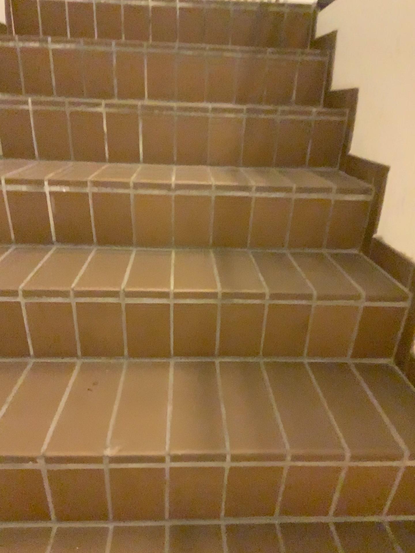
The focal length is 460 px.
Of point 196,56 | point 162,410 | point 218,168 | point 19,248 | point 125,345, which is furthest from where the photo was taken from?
point 196,56

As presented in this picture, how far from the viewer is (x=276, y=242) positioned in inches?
48.8

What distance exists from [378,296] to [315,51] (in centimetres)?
100

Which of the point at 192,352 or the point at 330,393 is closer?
the point at 330,393

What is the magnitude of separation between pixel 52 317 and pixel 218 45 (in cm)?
117

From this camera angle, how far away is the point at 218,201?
1.18 m

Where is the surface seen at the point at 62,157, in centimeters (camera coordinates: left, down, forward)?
(44, -34, 138)

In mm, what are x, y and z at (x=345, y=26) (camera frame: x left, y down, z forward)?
(-444, -781, 1455)

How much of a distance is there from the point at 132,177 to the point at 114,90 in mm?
540

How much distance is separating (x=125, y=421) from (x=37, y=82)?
1.24 metres

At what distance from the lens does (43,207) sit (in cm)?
117

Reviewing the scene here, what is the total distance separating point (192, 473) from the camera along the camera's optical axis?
2.69 ft

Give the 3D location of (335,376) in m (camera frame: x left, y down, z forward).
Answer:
(-0.28, 0.23, 1.01)

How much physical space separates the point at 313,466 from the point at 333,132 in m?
0.99

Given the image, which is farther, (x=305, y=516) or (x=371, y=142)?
(x=371, y=142)

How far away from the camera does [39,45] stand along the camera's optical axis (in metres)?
1.52

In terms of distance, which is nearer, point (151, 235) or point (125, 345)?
point (125, 345)

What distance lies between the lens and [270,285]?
1.01 meters

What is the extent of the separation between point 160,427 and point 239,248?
21.8 inches

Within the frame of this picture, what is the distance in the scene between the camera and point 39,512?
0.83m

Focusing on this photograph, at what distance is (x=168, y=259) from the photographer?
45.2 inches

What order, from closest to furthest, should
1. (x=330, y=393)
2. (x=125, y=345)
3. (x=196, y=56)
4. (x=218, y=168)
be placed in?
1. (x=330, y=393)
2. (x=125, y=345)
3. (x=218, y=168)
4. (x=196, y=56)

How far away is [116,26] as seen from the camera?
5.66 ft
